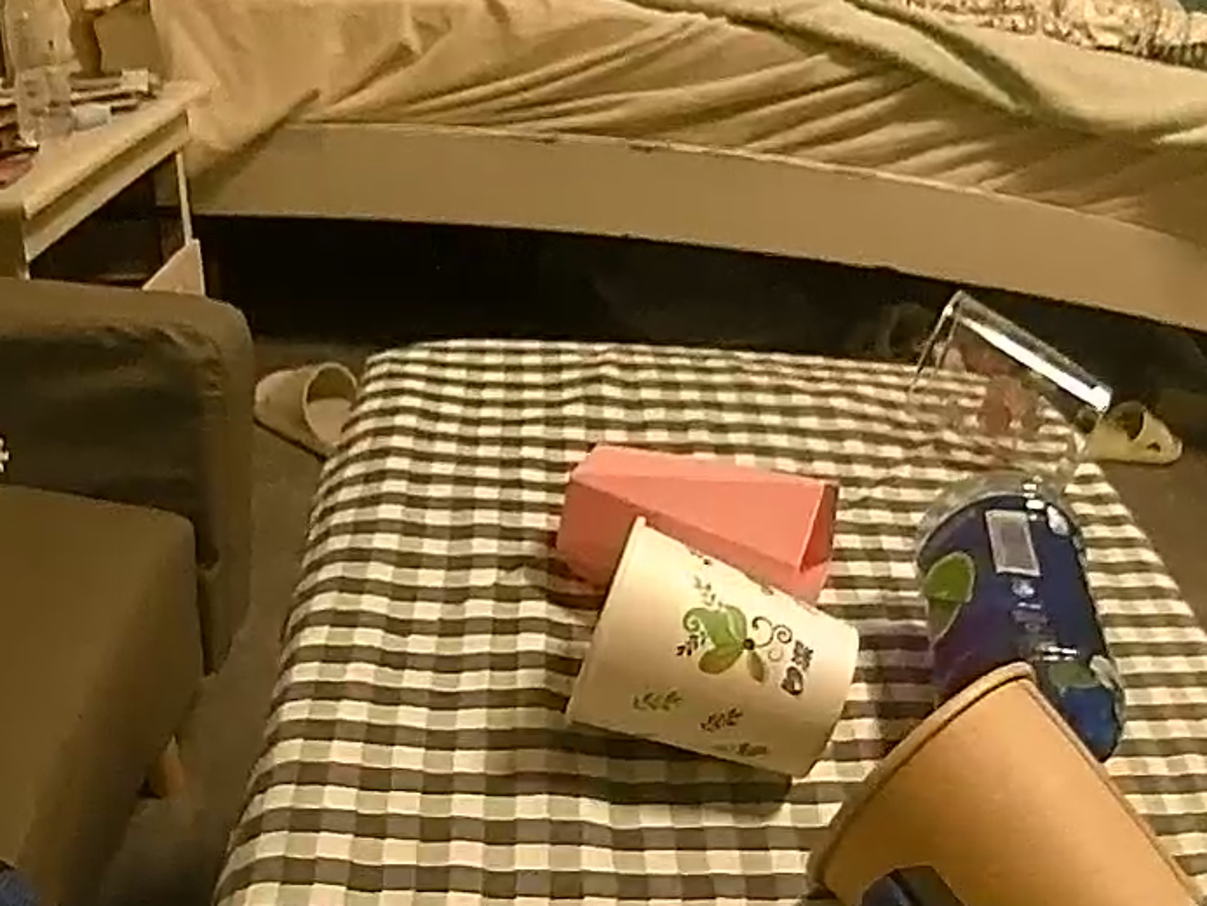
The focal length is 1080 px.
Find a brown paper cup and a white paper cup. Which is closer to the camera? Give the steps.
Brown paper cup: pixel (993, 797), depth ≈ 24.3 cm
White paper cup: pixel (713, 662), depth ≈ 31.5 cm
Comparison: 24.3 < 31.5
Closer: brown paper cup
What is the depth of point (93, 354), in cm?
78.7
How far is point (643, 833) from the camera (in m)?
0.328
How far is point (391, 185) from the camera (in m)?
1.421
